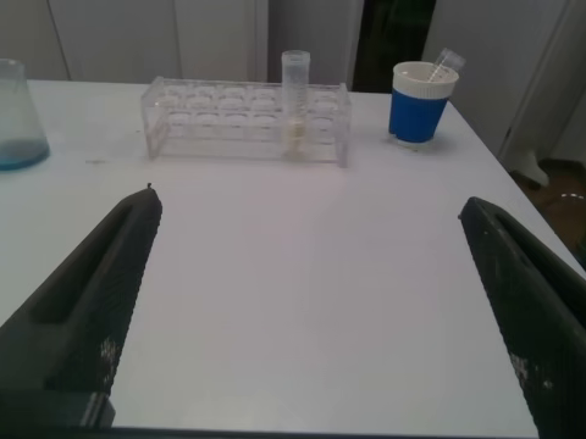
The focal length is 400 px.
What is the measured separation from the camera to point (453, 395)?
0.26m

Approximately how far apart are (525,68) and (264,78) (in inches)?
38.67

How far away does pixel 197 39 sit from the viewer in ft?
4.05

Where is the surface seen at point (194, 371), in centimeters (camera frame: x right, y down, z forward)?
(-6.7, 10.4, 26.6)

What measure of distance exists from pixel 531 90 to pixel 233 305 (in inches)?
62.61

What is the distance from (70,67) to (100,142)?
109.1 cm

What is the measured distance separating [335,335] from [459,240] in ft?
0.56

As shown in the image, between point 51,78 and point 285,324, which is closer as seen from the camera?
point 285,324

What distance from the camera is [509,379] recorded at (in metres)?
0.28

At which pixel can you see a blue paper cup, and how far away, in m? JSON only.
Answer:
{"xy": [419, 104], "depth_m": 0.488}

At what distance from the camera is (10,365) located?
6.4 centimetres

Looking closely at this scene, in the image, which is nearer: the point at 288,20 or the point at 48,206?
the point at 48,206

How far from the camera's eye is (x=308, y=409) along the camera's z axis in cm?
25.1

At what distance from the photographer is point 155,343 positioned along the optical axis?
28.1cm

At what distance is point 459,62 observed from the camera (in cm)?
49.3

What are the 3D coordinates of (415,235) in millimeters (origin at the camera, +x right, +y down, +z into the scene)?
(118, 16, 387)

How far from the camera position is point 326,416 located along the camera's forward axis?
0.25 metres

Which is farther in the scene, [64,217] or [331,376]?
[64,217]
